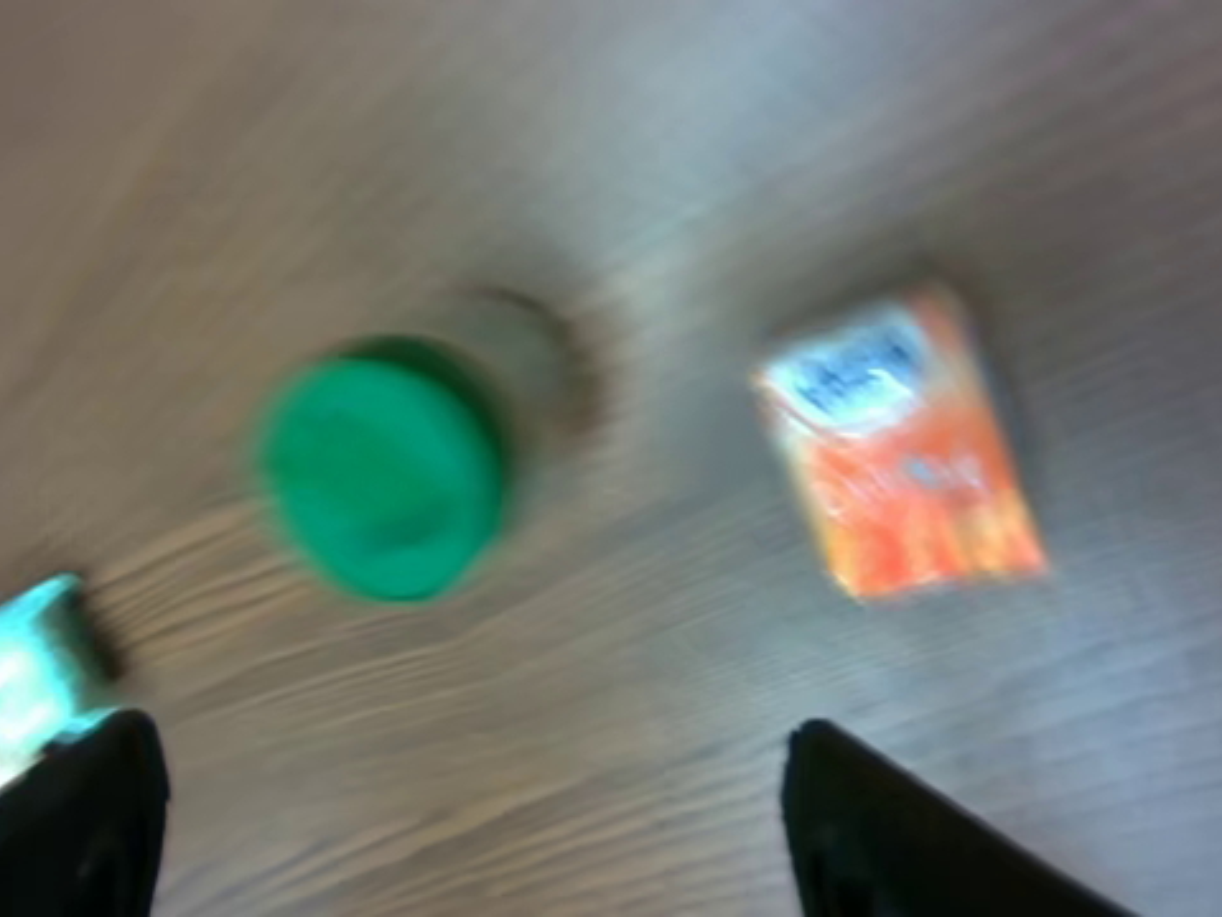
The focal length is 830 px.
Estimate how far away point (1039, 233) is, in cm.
20.3
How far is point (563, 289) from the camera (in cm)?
25.3
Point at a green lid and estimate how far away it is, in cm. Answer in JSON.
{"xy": [385, 454], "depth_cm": 19.8}
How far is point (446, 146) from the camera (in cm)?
25.1
